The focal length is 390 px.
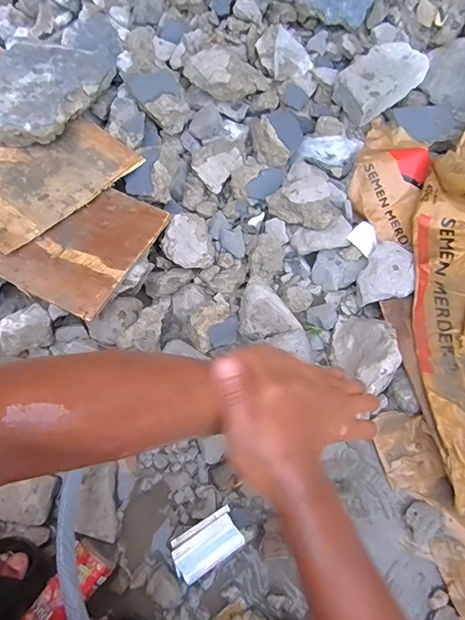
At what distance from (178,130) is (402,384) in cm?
64.5

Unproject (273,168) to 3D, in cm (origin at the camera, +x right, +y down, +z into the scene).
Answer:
(7.9, -27.3, 76.3)

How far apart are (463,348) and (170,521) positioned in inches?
20.13

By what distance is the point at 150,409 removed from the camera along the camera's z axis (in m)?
0.26

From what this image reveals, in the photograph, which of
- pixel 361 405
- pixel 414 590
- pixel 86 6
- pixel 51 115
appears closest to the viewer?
pixel 361 405

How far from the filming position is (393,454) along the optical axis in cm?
59.1

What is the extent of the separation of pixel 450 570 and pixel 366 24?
1.03 metres

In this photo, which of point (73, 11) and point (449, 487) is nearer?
point (449, 487)

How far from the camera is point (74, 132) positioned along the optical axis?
76.5cm

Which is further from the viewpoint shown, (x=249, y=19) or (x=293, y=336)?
(x=249, y=19)

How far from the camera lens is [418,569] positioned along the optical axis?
0.53 meters

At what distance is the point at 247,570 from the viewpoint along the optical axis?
520mm

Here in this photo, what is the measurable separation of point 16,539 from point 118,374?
428 millimetres

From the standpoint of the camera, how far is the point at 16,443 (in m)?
0.22

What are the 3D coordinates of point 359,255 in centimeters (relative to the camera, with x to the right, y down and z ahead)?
(22.8, -9.8, 70.9)

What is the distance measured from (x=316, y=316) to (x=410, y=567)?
0.38m

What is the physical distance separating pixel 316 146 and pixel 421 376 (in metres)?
0.49

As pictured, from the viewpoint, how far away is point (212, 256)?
0.70 meters

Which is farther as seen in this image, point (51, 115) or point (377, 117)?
point (377, 117)

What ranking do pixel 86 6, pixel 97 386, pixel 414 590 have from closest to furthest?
pixel 97 386, pixel 414 590, pixel 86 6

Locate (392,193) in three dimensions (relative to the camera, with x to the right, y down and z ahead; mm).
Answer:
(306, -222, 752)

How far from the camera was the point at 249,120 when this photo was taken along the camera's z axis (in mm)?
849

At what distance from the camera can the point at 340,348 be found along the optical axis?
2.145ft
